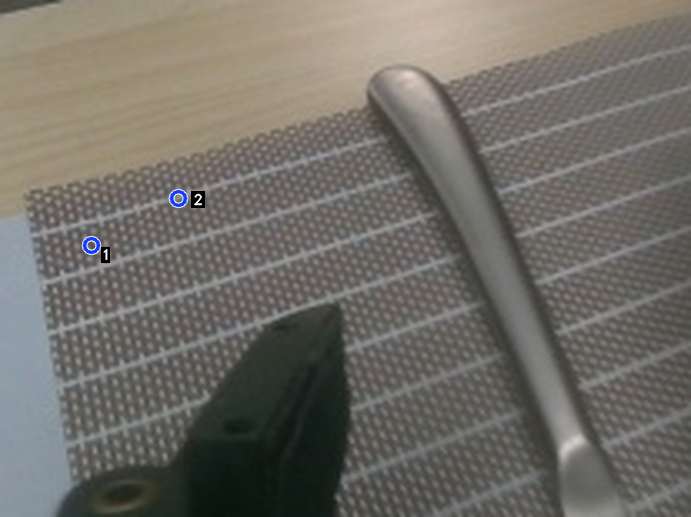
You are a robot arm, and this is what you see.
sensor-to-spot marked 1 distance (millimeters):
165
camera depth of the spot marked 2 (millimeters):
169
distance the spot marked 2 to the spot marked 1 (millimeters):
21
